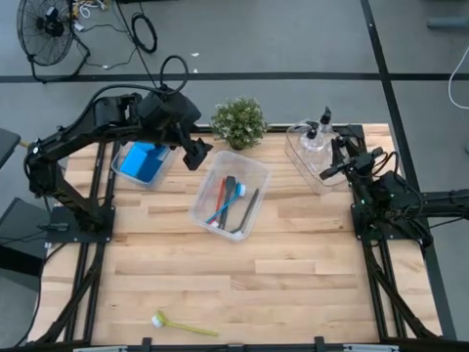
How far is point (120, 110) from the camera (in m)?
0.57
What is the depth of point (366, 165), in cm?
80.2
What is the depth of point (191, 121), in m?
0.65
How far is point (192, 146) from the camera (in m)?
0.65
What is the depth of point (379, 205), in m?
0.86
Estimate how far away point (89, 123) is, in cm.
55.8
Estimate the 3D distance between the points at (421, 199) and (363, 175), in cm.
16.0
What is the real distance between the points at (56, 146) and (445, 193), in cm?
92.2
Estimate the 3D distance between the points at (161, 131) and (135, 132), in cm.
6.9
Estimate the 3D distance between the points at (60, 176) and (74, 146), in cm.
17.0
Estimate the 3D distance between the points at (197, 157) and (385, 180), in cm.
47.4
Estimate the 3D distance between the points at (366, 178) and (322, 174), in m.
0.12
